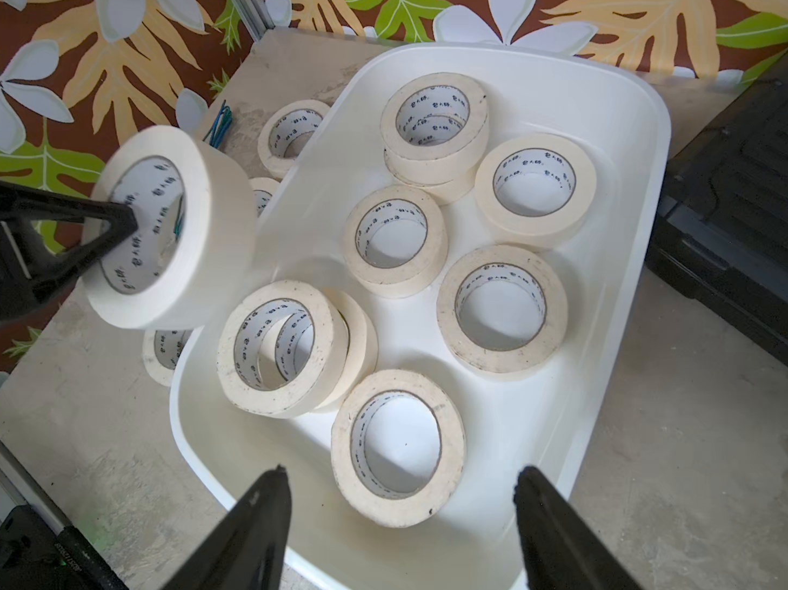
**Question:** If the top cream-beige masking tape roll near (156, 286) and the art tape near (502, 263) traded places, would the top cream-beige masking tape roll then be on the right or left of the art tape in the photo? Return JSON.
**Answer:** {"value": "right"}

**Question:** Which side of the top cream-beige masking tape roll, right or left in the camera view, faces away from the art tape? Return JSON.
**Answer:** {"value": "left"}

**Question:** If the art tape gets picked up only if it is not closer to the camera than the top cream-beige masking tape roll, does the art tape get picked up? Return JSON.
**Answer:** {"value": "yes"}

**Question:** Under the rule 'ignore the top cream-beige masking tape roll unless it is the nearer of it and the art tape to the lens', is the top cream-beige masking tape roll ignored? Return JSON.
**Answer:** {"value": "no"}

